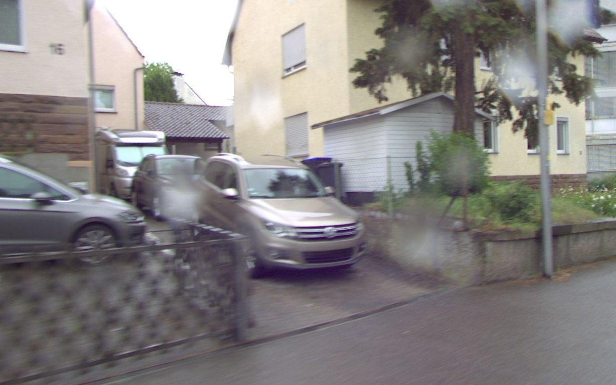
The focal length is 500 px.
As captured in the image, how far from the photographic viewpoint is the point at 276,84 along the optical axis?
60.7 ft

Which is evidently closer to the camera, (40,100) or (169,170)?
(40,100)

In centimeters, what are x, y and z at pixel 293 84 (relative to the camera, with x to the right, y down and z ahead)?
(-50, -362, 1739)

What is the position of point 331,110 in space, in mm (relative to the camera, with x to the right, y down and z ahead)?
(744, -2435, 15384)

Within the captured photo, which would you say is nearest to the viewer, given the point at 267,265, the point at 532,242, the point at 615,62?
the point at 267,265

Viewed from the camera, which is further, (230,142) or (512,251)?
(230,142)

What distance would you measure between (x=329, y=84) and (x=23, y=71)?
324 inches

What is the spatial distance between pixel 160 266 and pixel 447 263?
429cm

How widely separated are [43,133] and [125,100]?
1349cm

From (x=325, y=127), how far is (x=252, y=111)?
8.90 meters

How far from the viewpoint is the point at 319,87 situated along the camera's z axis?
1591cm

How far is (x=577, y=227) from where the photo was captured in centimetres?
864

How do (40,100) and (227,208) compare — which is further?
(40,100)

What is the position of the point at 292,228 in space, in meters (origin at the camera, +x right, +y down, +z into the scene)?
(-0.21, 0.47, 6.84)

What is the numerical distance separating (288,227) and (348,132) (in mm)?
4841

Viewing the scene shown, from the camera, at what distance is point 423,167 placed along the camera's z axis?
10.5 m

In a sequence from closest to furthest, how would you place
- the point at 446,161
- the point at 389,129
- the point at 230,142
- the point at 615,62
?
the point at 446,161
the point at 389,129
the point at 230,142
the point at 615,62

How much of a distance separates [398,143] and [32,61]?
790 cm

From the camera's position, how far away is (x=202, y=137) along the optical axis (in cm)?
2328

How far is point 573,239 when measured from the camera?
8.68 meters

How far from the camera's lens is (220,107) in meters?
29.4

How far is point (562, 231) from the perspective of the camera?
8296mm

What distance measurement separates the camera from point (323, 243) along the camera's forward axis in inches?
268
